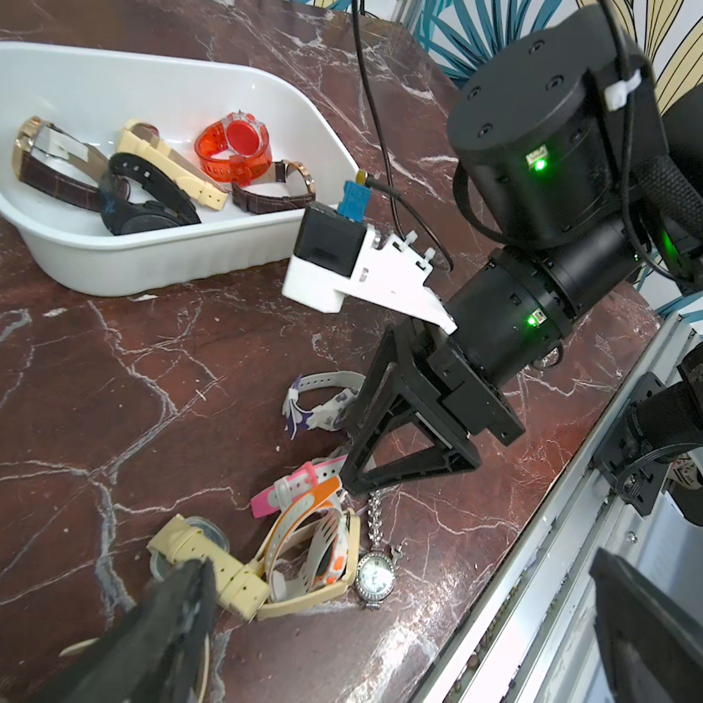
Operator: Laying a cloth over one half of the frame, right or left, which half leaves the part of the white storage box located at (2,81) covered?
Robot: left
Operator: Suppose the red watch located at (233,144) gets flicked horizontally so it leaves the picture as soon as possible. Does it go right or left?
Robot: left
